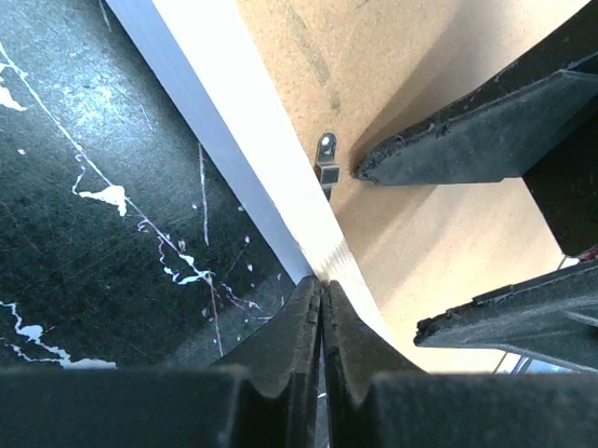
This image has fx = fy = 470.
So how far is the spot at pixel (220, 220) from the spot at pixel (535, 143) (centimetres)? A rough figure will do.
11

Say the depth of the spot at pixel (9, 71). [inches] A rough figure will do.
3

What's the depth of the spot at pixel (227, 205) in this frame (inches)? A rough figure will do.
5

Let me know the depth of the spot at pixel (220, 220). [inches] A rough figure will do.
5

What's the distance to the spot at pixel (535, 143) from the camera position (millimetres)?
157

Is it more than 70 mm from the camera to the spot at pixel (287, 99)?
yep

